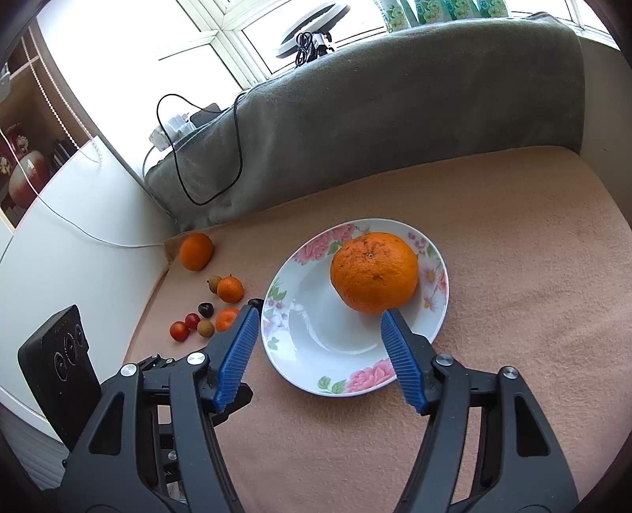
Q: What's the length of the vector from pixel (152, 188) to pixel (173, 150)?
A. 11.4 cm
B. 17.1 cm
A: B. 17.1 cm
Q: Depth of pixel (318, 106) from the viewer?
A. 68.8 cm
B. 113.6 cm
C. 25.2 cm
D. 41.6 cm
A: C. 25.2 cm
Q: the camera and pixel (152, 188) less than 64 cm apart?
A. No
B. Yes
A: B. Yes
